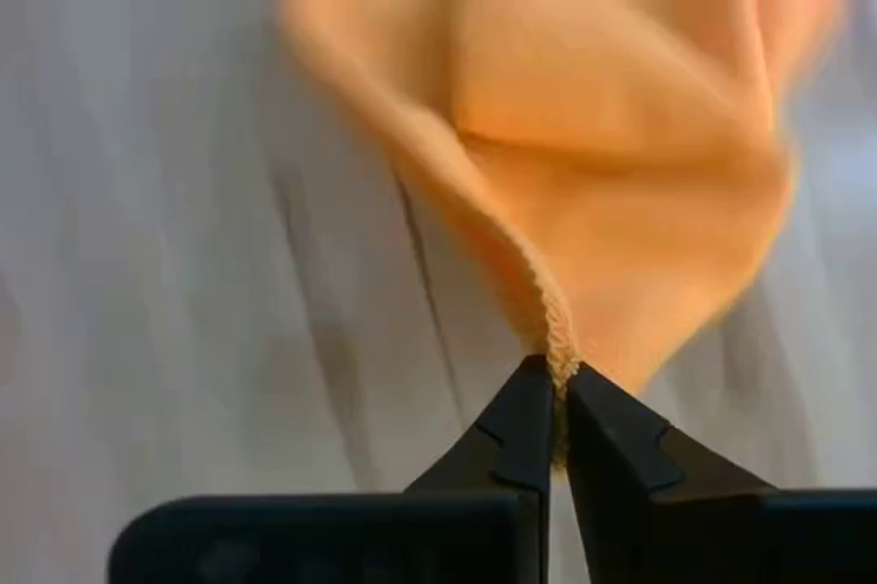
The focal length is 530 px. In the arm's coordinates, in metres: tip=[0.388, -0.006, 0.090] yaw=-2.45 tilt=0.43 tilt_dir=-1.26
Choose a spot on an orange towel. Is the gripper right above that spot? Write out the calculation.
Orange towel: at (572, 114)
Where the gripper would land: (502, 347)
Error right in the image ≈ 0.020 m
Error up in the image ≈ 0.084 m
Image right, in the arm's axes = (cos(yaw), sin(yaw)) = (cos(-2.45), sin(-2.45)) = (-0.770, -0.638)
Image up, in the arm's axes = (-sin(yaw), cos(yaw)) = (0.638, -0.770)
Move = error right × image right + error up × image up = 0.020 × (-0.770, -0.638) + 0.084 × (0.638, -0.770) = (0.038, -0.077) m
Goal = tip + move = (0.388, -0.006) + (0.038, -0.077) = (0.426, -0.083) m
Length of the move = √(0.038² + (-0.077)²) = 0.086 m
Lined up (within 0.02 m)? 0.086 ≥ 0.02, so no
